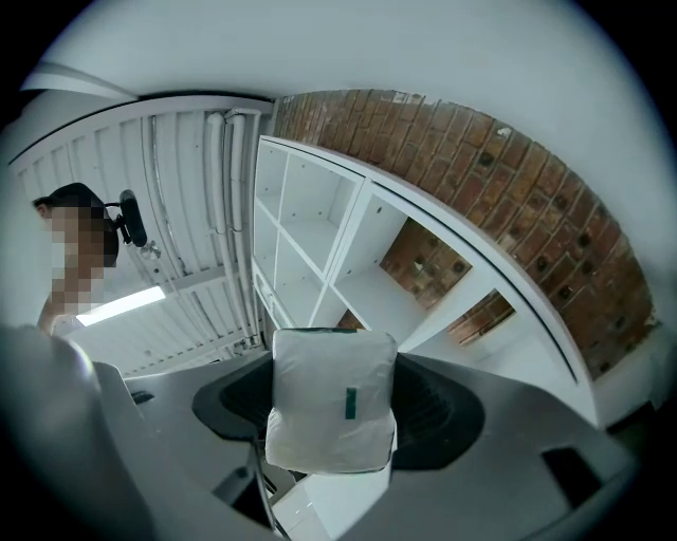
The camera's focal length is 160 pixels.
The picture puts the point at <226, 342> at a depth of 282.9 centimeters.
The point at <400, 288> lies at roughly 51.6 centimeters from the camera.
The estimated depth of the point at <373, 366> from the camera is 7.2 centimeters.
A straight line from the point at <212, 291> to the point at <306, 353> would be 266.8 centimeters long.
In this photo, of the point at <451, 185> and the point at <306, 353>, the more distant one is the point at <451, 185>.
Taking depth into account, the point at <400, 288> and the point at <264, 159> are 79.9 centimeters apart.
